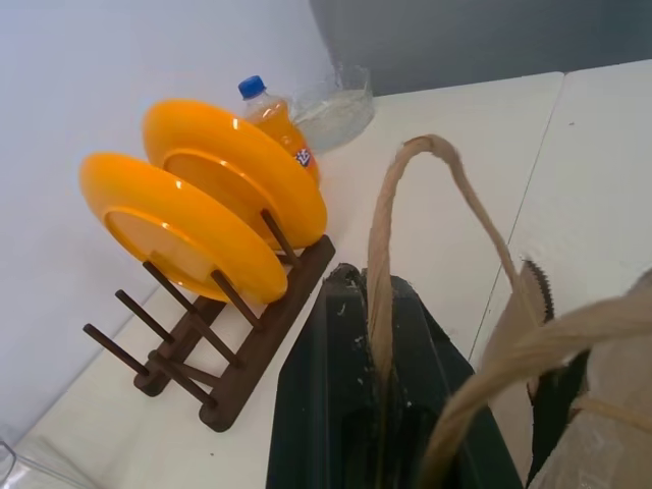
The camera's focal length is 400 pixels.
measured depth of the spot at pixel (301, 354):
6.8 cm.
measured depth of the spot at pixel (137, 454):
33.5 cm.
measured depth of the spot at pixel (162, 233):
29.0 cm.
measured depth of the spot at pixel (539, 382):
20.9 cm.
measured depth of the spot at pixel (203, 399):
30.9 cm.
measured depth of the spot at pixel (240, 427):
31.5 cm.
